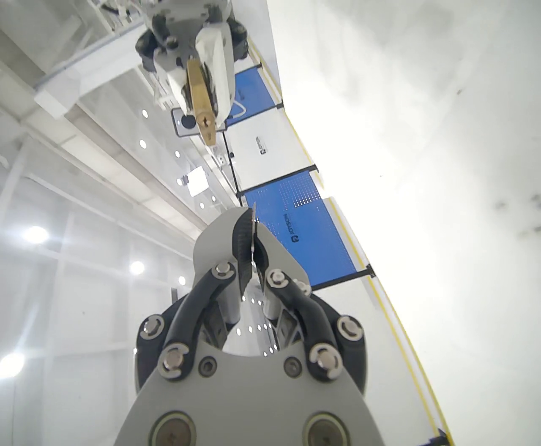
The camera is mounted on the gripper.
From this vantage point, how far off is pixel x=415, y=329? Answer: 31.0 cm.
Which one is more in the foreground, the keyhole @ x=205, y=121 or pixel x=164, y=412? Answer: Pixel x=164, y=412.
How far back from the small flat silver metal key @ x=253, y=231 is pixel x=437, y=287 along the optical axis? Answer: 10.8 cm.
